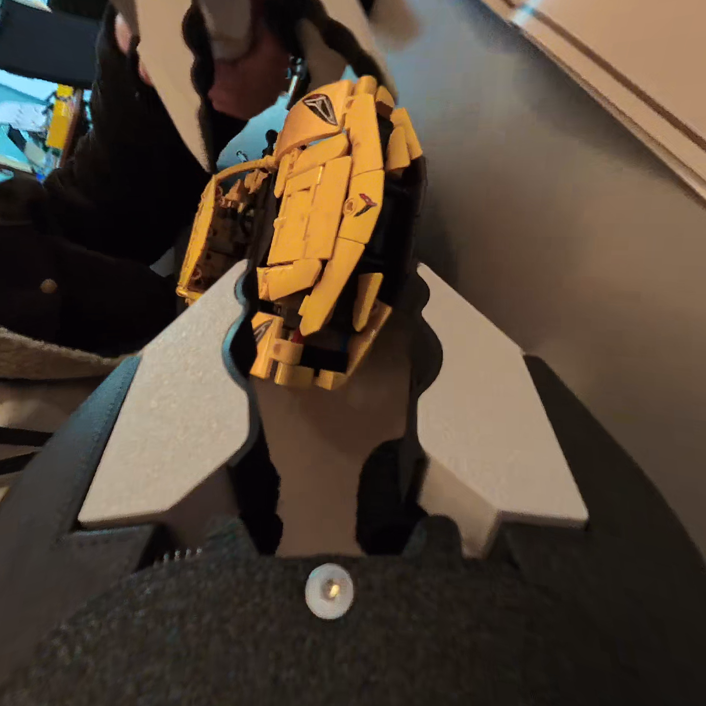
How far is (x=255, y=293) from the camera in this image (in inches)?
4.97

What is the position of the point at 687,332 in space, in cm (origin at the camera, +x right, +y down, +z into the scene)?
(10.6, -0.8, 13.5)

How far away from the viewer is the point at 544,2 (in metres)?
0.142

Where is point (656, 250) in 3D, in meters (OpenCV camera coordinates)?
(0.104, -0.037, 0.142)

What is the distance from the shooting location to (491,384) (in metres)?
0.087

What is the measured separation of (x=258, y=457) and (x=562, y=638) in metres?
0.050

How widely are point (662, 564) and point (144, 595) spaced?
0.221ft

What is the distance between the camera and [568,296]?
16.2 cm

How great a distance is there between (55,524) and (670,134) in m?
0.187

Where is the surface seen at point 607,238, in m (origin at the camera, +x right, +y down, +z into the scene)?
(0.095, -0.044, 0.153)

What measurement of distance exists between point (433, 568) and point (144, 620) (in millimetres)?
35

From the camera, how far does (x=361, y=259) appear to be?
15.0cm

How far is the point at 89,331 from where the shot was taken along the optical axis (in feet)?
1.414

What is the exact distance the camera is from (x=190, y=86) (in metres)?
0.163

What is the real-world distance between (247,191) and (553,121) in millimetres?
154

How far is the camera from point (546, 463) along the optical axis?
0.238 feet

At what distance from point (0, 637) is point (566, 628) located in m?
0.066

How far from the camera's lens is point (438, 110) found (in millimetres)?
218
